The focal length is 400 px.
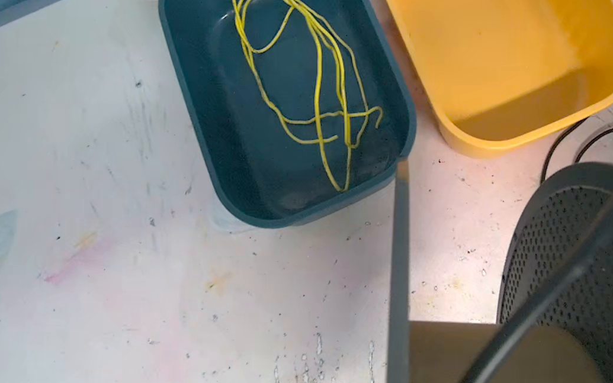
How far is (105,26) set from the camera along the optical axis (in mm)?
475

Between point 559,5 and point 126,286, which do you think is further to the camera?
point 126,286

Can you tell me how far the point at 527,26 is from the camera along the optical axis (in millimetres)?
348

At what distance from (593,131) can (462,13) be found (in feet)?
0.530

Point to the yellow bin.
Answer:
[514, 138]

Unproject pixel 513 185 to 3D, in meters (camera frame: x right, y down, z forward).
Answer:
(0.184, -0.004, 0.324)

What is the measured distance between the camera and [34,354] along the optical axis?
41.3cm

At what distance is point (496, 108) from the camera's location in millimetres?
339

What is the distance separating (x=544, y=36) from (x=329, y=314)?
31.1 centimetres

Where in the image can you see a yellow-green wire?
(318, 84)

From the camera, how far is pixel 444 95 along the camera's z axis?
35.4cm

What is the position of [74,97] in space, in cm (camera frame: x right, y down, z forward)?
(-22.3, -8.7, 46.5)

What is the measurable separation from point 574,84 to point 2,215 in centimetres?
55.5

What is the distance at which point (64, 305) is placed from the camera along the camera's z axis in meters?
0.416

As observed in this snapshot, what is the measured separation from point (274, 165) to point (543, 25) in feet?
0.927

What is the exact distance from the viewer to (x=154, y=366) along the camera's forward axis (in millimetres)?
379

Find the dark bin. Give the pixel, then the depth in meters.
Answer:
(191,79), 0.366 meters

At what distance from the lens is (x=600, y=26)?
0.946ft

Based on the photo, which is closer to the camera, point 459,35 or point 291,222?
point 291,222

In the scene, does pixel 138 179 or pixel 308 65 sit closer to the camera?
pixel 308 65
